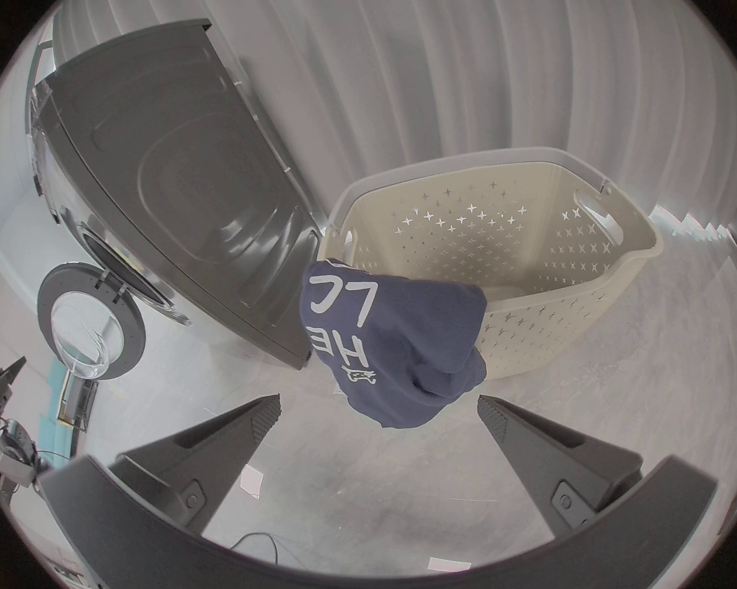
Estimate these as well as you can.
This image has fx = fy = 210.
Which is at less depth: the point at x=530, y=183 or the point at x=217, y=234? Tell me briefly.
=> It's the point at x=530, y=183.
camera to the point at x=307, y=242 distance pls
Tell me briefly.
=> 56.8 cm from the camera.
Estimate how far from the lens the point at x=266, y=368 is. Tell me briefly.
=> I'd estimate 60.8 cm.
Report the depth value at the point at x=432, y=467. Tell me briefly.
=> The point at x=432, y=467 sits about 33.2 cm away.
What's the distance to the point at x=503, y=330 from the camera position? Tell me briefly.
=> Maybe 21.5 cm.
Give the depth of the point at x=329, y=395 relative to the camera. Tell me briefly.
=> It's about 49.4 cm away.
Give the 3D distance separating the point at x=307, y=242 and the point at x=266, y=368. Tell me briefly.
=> Just about 40.5 cm.
